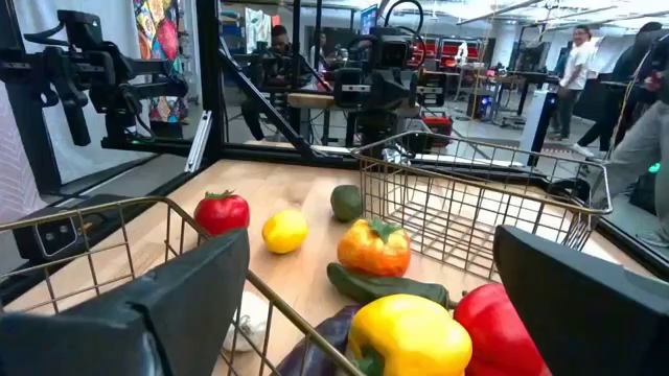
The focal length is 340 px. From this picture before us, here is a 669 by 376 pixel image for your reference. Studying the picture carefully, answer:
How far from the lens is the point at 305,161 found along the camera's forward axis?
0.832 meters

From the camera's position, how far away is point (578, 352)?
0.074m

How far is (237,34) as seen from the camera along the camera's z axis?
14.222ft

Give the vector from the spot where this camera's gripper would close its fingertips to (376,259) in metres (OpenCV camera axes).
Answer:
(0.035, 0.060, 0.264)

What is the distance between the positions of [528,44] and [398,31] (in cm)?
490.1

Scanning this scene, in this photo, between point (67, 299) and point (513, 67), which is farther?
point (513, 67)

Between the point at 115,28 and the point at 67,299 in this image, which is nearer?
the point at 67,299

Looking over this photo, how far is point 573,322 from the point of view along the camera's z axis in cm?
7.6

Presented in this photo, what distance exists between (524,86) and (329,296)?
5.140 metres

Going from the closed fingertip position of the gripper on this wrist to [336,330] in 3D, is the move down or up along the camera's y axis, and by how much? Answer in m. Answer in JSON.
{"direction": "down", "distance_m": 0.100}

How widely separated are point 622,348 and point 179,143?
928mm

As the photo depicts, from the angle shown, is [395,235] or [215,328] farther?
[395,235]

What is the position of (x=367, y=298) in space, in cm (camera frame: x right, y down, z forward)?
(3.3, 11.3, 34.9)

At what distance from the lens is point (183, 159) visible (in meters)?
0.824

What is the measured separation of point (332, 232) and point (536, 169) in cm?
57.2

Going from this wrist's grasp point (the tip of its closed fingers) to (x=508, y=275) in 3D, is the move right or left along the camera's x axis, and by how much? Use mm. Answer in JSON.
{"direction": "right", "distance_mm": 40}

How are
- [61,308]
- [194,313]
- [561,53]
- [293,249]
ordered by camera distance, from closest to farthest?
[194,313] < [61,308] < [293,249] < [561,53]

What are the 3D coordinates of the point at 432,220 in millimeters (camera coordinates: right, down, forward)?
(160, 53, 557)

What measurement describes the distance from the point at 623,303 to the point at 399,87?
500 mm

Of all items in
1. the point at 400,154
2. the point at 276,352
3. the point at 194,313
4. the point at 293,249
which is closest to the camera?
the point at 194,313

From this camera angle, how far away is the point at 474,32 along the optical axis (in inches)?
179.28

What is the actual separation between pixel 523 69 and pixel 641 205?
2.402m

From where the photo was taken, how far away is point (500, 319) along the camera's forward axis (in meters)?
0.259

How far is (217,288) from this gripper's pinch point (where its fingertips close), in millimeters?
47

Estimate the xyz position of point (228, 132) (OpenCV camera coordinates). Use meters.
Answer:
(-0.290, -0.153, 0.920)

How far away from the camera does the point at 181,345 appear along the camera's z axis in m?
0.072

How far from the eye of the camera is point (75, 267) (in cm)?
39.8
